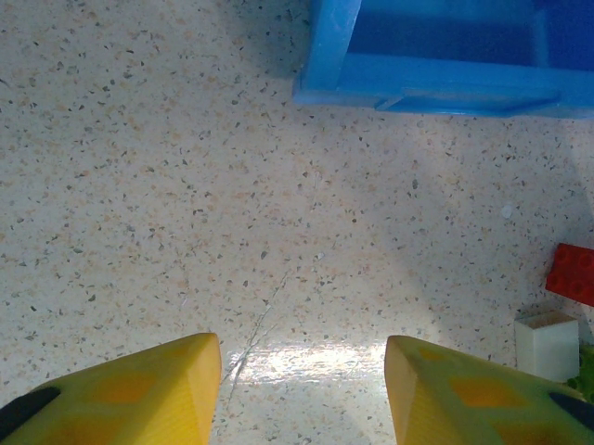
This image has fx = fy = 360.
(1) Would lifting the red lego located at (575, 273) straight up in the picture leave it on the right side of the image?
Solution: Yes
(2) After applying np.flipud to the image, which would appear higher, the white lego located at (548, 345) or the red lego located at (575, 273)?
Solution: The white lego
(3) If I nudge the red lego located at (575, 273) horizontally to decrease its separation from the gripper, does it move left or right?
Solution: Left
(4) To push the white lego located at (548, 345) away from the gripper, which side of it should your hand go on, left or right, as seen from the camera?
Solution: Left
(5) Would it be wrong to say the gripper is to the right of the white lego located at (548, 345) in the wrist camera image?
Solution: Yes
